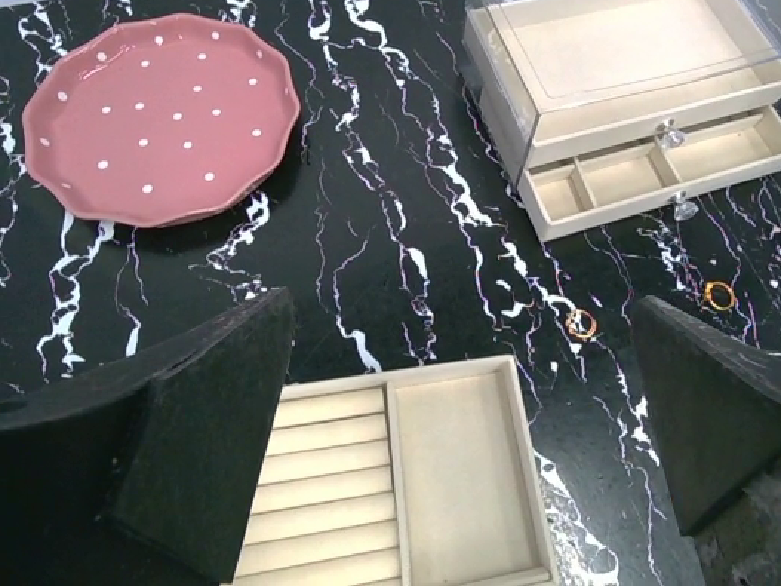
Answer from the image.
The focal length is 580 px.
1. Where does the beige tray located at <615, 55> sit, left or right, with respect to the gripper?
Right.
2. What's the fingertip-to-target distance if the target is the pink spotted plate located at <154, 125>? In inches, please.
15.6 in.
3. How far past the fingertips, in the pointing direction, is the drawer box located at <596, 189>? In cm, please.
24.3 cm.
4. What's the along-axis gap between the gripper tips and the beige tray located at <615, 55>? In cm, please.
26.9 cm.
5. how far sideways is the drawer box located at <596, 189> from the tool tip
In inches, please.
3.9 in right.
